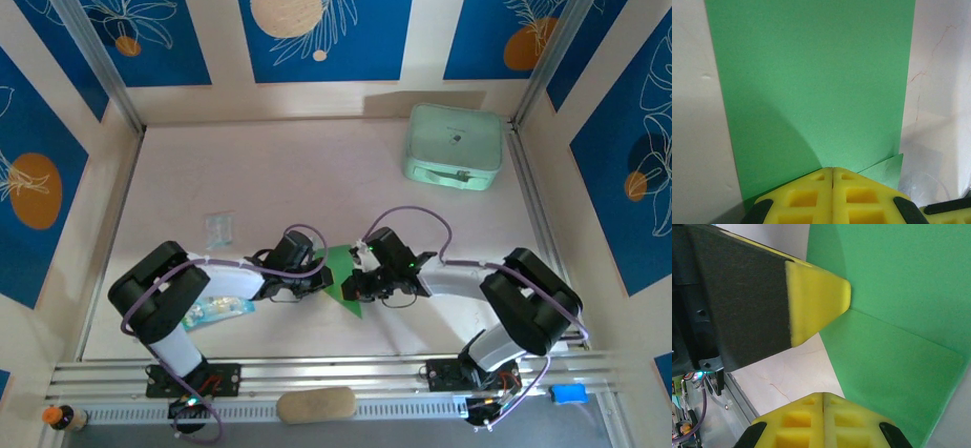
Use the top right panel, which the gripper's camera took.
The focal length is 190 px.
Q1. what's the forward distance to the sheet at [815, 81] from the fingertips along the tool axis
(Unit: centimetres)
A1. Around 0.5cm to go.

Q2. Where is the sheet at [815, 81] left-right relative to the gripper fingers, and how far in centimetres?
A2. 0.7cm to the left, roughly.

